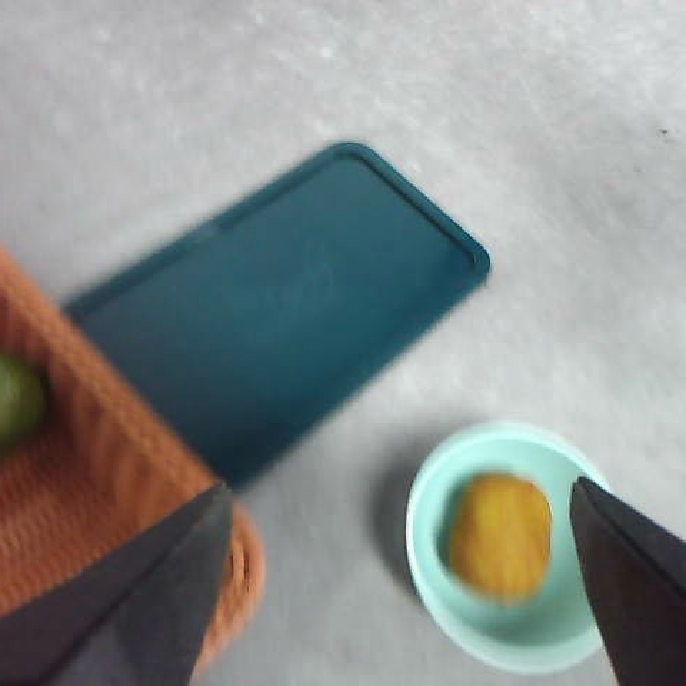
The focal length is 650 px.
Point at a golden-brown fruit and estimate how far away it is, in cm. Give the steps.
Location: (502, 528)
Edges: (485, 593), (521, 479)
Size in pixels = √((521 − 485)² + (593 − 479)²) = 120 px
True size ≈ 6.4 cm
Distance = focal length × true size ÷ size in pixels = 650 × 6.4 ÷ 120 = 34.7 cm
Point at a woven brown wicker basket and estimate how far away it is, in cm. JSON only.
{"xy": [105, 470], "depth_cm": 34.4}
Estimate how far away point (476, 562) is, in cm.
34.4
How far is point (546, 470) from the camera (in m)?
0.384
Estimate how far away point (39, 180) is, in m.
0.441
